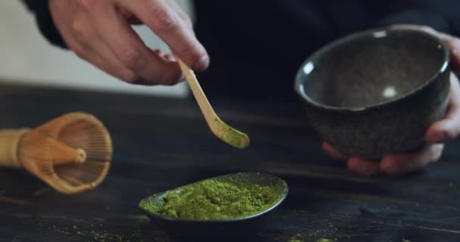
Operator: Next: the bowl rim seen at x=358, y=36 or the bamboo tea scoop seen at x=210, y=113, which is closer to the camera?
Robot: the bamboo tea scoop
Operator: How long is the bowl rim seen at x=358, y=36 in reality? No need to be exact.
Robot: about 127 mm
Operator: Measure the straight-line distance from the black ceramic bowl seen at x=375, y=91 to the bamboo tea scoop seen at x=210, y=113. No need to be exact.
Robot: about 196 mm
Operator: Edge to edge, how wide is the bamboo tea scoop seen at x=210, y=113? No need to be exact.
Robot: about 9 mm
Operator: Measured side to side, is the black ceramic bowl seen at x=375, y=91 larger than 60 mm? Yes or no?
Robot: yes
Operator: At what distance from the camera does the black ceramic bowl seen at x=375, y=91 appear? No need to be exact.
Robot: about 780 mm
